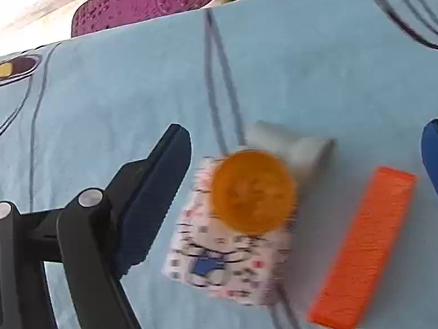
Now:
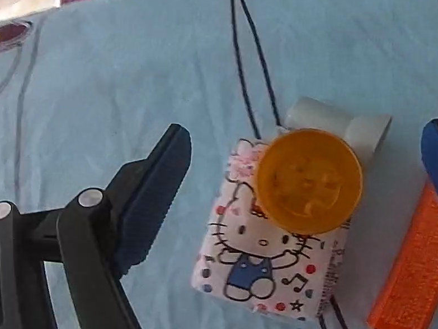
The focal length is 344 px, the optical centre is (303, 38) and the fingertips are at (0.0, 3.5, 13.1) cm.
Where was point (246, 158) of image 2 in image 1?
[210, 171]
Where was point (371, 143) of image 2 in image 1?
[309, 162]
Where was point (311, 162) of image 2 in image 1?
[259, 176]
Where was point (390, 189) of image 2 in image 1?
[336, 200]
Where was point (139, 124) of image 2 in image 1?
[130, 143]
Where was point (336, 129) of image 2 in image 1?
[282, 149]
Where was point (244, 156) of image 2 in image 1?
[209, 170]
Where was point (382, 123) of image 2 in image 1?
[320, 144]
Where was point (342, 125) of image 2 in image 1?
[290, 145]
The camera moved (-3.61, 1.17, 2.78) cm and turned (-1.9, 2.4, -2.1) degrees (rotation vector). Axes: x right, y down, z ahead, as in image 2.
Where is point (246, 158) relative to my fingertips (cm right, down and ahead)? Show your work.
Match in image 1: (210, 171)
Lens distortion: too large to triangulate
Depth ≈ 14.5 cm
Right of the camera ≈ -2.5 cm
Down from the camera ≈ 5.3 cm
Offset = (right, down, depth) - fingertips = (-2.5, 5.3, 14.5) - (0.0, 3.5, 13.1) = (-2.5, 1.8, 1.4) cm
Would closing now pinch that exact spot? no
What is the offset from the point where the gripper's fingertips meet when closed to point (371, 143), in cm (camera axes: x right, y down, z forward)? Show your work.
Match in image 1: (309, 162)
Lens distortion: small
With the camera's turn undone = (309, 162) rotated by (1.9, -2.4, 2.1) degrees = (290, 149)
Disparity in x = 290 - 371 = -81 px
Pixels from centre = 290 - 303 = -13 px
Depth = (focal length × move right - pixels from centre × move ahead) / disparity = (344 × (-3.61) - (-13) × 2.78) / (-81) = (-1241.84 - (-36.14)) / (-81) = -1205.7 / (-81) = 14.9 cm
Right of the camera ≈ 3.0 cm
Down from the camera ≈ 4.7 cm
Offset = (right, down, depth) - fingertips = (3.0, 4.7, 14.9) - (0.0, 3.5, 13.1) = (3.0, 1.2, 1.8) cm
Would closing now pinch that exact spot? maybe
